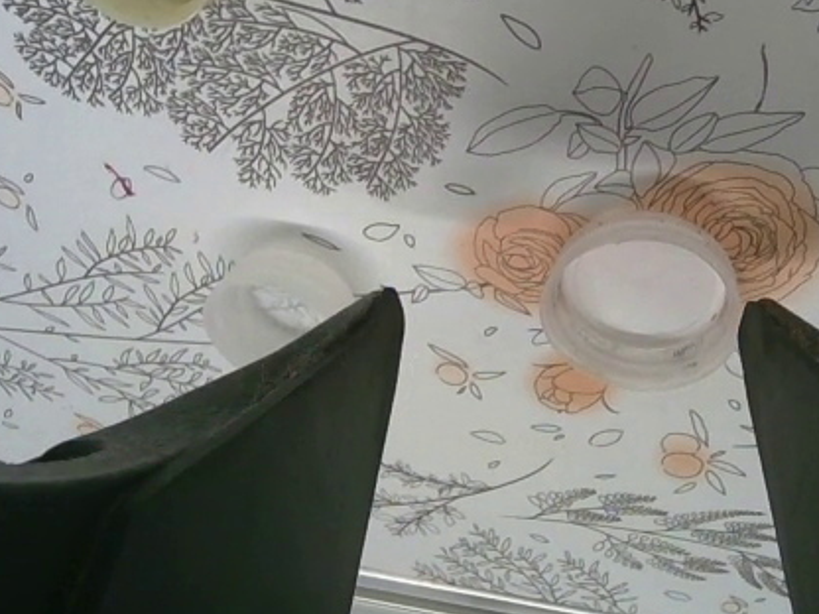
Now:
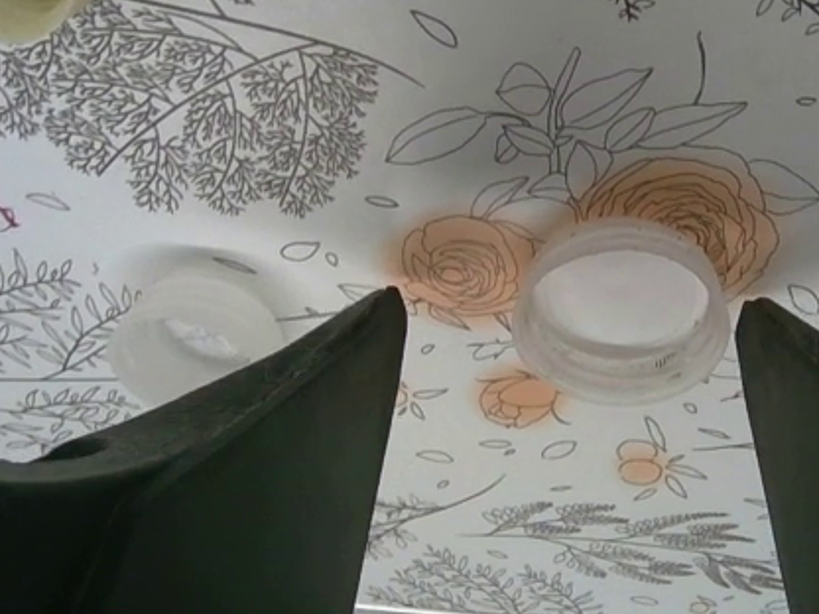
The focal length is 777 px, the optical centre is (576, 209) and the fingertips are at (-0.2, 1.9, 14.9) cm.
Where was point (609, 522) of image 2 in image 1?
[648, 513]
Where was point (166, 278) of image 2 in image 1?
[258, 250]
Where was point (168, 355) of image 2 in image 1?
[253, 322]
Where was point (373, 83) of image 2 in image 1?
[461, 79]
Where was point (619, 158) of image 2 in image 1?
[681, 159]
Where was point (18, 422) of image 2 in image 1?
[112, 377]
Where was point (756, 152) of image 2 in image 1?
[811, 160]
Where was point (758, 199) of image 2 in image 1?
[810, 205]
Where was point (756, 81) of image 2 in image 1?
[814, 93]
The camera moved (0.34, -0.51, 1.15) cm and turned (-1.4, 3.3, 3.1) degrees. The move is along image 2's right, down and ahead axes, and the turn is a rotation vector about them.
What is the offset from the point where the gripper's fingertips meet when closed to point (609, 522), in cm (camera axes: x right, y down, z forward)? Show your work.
Match in image 1: (648, 513)
Lens distortion: small
Without the rotation = (648, 513) rotated by (1.4, -3.3, -3.1) degrees = (618, 487)
Parallax in y = 487 - 522 = -35 px
Pixels from centre = 487 - 209 = 278 px
Depth = (focal length * move down - pixels from centre * move ahead) / parallax = (777 * (-0.51) - 278 * 1.15) / (-35) = (-396.27 - 319.7) / (-35) = -715.97 / (-35) = 20.5 cm
Right of the camera = (x - centre x) * depth / focal length = (609 - 576) * 20.5 / 777 = 0.9 cm
Down from the camera = (y - centre y) * depth / focal length = (522 - 209) * 20.5 / 777 = 8.3 cm
Offset = (right, down, depth) - fingertips = (0.9, 8.3, 20.5) - (-0.2, 1.9, 14.9) = (1.1, 6.4, 5.6) cm
Between the fingers? no
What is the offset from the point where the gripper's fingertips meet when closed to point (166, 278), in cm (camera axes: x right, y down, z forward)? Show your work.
Match in image 1: (258, 250)
Lens distortion: small
Without the rotation = (258, 250) rotated by (1.4, -3.3, -3.1) degrees = (207, 251)
Parallax in x = 207 - 166 = 41 px
Pixels from centre = 207 - 576 = -369 px
Depth = (focal length * move right - pixels from centre * move ahead) / parallax = (777 * 0.34 - (-369) * 1.15) / 41 = (264.18 - (-424.35)) / 41 = 688.53 / 41 = 16.8 cm
Right of the camera = (x - centre x) * depth / focal length = (166 - 576) * 16.8 / 777 = -8.9 cm
Down from the camera = (y - centre y) * depth / focal length = (278 - 209) * 16.8 / 777 = 1.5 cm
Offset = (right, down, depth) - fingertips = (-8.9, 1.5, 16.8) - (-0.2, 1.9, 14.9) = (-8.7, -0.4, 1.9) cm
Between the fingers? no
